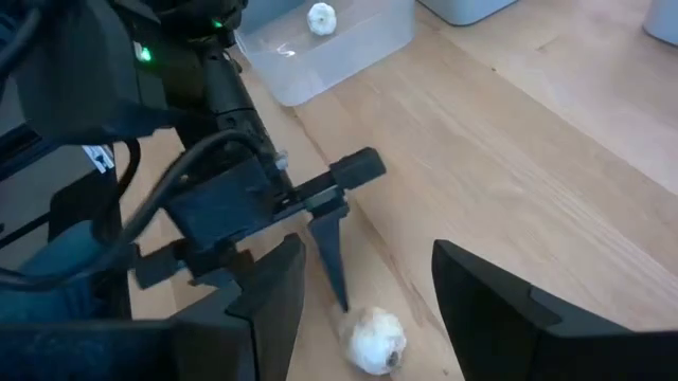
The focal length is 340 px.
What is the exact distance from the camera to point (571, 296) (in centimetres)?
22.5

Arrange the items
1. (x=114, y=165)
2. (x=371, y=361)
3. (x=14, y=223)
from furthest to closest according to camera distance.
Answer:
(x=14, y=223), (x=114, y=165), (x=371, y=361)

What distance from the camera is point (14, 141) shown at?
1.649 ft

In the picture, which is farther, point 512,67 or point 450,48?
point 450,48

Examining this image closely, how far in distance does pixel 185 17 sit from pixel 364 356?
229mm

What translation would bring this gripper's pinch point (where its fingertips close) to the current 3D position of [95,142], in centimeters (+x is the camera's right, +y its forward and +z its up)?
(-11.8, 3.9, 4.1)

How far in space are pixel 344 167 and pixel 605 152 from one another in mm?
212

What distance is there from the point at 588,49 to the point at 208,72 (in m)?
0.34

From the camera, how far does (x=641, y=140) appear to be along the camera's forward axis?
266mm

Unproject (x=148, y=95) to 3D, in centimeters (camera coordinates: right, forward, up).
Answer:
(-8.6, 15.3, 4.4)

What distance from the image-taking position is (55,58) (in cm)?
14.6

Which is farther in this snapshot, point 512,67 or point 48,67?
point 512,67

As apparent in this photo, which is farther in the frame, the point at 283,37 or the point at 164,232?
the point at 283,37

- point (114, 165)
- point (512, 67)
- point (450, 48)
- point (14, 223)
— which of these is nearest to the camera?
point (512, 67)

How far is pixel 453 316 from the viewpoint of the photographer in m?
0.09

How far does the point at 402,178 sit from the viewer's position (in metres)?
0.31

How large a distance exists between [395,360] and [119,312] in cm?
26.2

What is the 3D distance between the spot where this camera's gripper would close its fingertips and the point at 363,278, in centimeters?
17.0

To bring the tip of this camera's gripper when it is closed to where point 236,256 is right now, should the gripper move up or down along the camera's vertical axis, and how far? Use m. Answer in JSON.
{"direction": "down", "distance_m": 0.026}

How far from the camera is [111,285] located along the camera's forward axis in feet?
1.11

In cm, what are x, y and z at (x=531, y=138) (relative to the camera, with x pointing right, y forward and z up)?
(16.3, 29.4, 4.7)

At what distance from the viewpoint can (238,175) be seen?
17.0cm

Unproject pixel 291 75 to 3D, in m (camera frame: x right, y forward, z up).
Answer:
(-0.053, 0.364, 0.125)

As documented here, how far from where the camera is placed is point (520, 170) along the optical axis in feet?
0.92

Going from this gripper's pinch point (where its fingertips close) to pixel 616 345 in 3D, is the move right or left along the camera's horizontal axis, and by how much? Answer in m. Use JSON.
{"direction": "right", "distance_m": 0.025}

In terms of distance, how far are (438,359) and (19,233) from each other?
89.29 inches

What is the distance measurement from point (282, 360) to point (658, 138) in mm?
327
